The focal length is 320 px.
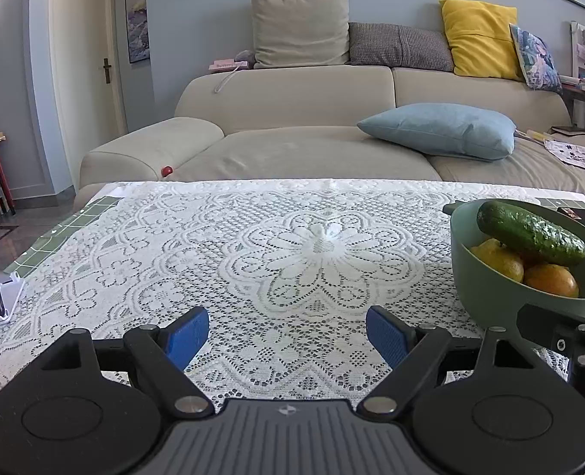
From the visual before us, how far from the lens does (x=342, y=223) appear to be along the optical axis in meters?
0.48

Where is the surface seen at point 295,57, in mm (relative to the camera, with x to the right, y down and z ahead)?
(14, -804, 1279)

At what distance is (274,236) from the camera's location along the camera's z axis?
44.9cm

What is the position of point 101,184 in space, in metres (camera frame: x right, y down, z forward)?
(-0.557, -0.155, 0.812)

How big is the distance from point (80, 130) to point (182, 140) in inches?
72.38

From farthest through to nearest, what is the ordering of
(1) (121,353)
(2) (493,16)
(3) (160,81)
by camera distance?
(3) (160,81) → (2) (493,16) → (1) (121,353)

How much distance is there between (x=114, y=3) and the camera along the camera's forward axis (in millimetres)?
2080

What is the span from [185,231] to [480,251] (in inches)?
15.89

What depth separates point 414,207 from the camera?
0.52m

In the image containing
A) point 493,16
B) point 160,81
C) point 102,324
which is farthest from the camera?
point 160,81

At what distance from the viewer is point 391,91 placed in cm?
123.0

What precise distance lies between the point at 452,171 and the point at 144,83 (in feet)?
8.90

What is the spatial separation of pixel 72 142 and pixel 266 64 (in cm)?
180.2

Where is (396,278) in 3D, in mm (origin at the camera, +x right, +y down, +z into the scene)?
(116, 46, 347)

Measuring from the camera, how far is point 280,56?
1.28 metres

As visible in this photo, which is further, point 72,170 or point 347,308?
point 72,170

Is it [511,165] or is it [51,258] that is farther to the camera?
[511,165]

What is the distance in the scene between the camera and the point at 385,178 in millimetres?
679

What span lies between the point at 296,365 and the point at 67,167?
2521 mm

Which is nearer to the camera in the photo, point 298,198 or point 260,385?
point 260,385

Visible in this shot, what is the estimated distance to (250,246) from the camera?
0.43 m

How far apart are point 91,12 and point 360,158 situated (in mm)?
2871

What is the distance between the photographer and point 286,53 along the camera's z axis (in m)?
1.28
